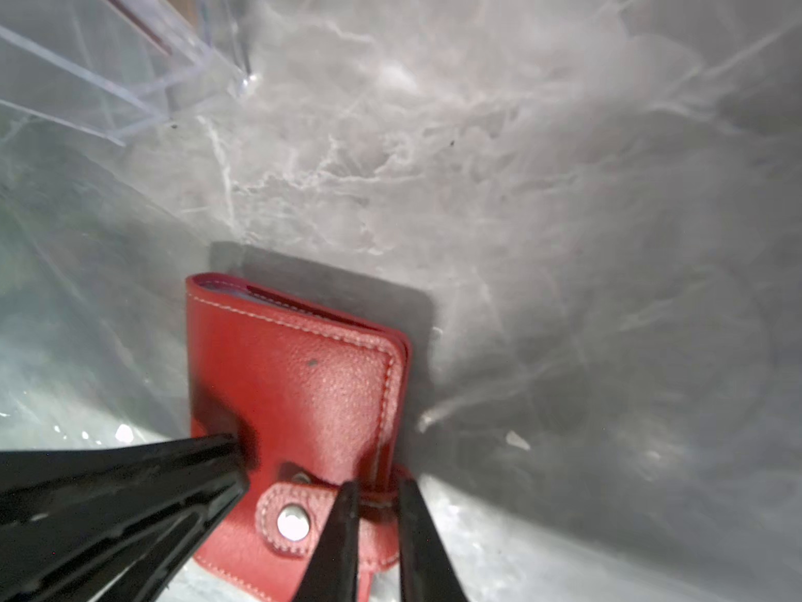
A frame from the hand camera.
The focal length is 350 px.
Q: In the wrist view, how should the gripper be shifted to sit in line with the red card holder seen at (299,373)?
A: 1.9 cm left; 2.7 cm up
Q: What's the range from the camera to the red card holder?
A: Around 9.7 cm
